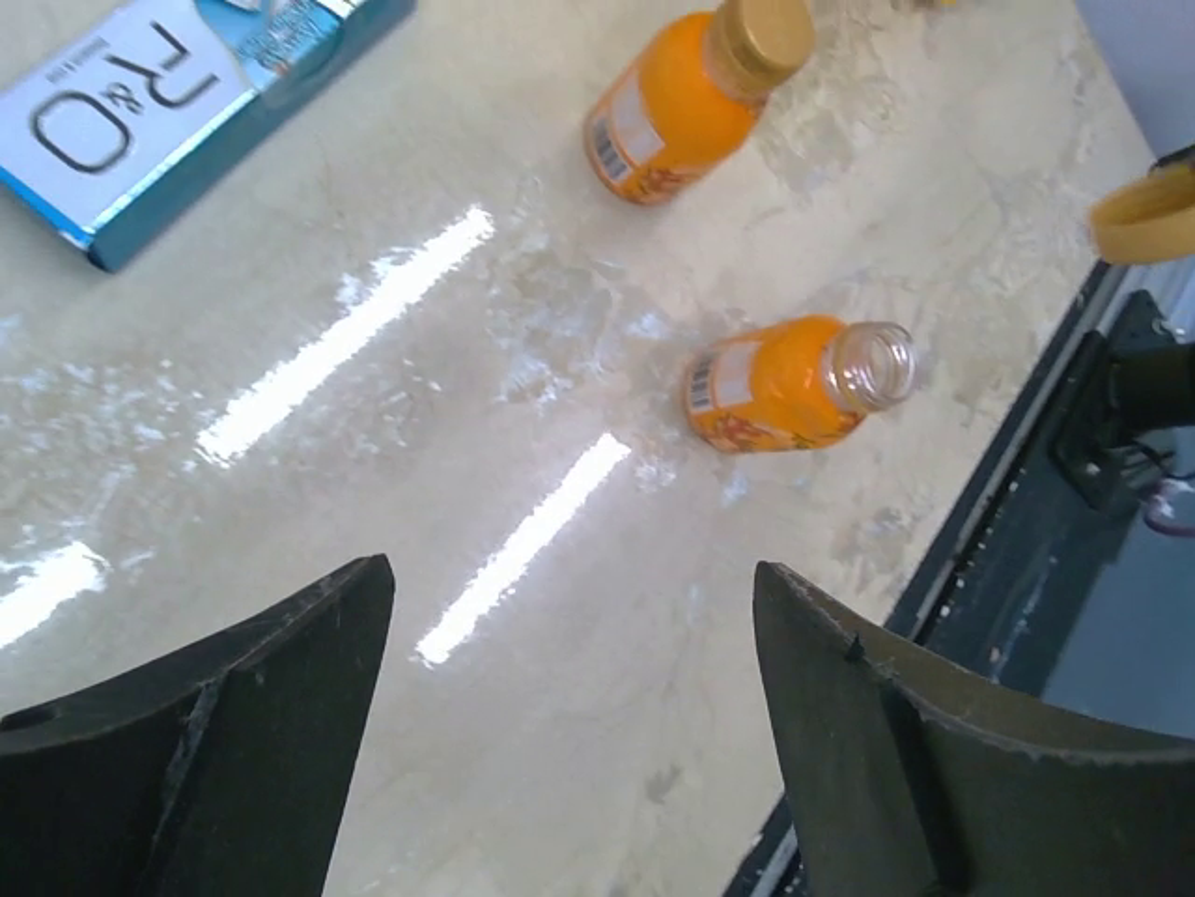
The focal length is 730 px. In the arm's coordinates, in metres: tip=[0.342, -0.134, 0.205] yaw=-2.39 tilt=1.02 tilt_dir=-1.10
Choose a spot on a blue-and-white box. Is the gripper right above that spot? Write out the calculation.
Blue-and-white box: at (135, 120)
Spot straight below the gripper: (402, 555)
Error right in the image ≈ -0.106 m
Error up in the image ≈ 0.151 m
Image right, in the arm's axes = (cos(yaw), sin(yaw)) = (cos(-2.39), sin(-2.39)) = (-0.731, -0.683)
Image up, in the arm's axes = (-sin(yaw), cos(yaw)) = (0.683, -0.731)
Move = error right × image right + error up × image up = -0.106 × (-0.731, -0.683) + 0.151 × (0.683, -0.731) = (0.181, -0.038) m
New position = tip + move = (0.342, -0.134) + (0.181, -0.038) = (0.523, -0.172) m
Length of the move = √(0.181² + (-0.038)²) = 0.185 m
Lined up (within 0.02 m)? 0.185 ≥ 0.02, so no
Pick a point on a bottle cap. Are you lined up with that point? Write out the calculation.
Bottle cap: at (760, 42)
Spot straight below the gripper: (402, 555)
Error right in the image ≈ 0.109 m
Error up in the image ≈ 0.201 m
Image right, in the arm's axes = (cos(yaw), sin(yaw)) = (cos(-2.39), sin(-2.39)) = (-0.731, -0.683)
Image up, in the arm's axes = (-sin(yaw), cos(yaw)) = (0.683, -0.731)
Move = error right × image right + error up × image up = 0.109 × (-0.731, -0.683) + 0.201 × (0.683, -0.731) = (0.058, -0.221) m
New position = tip + move = (0.342, -0.134) + (0.058, -0.221) = (0.400, -0.355) m
Length of the move = √(0.058² + (-0.221)²) = 0.228 m
Lined up (within 0.02 m)? 0.228 ≥ 0.02, so no
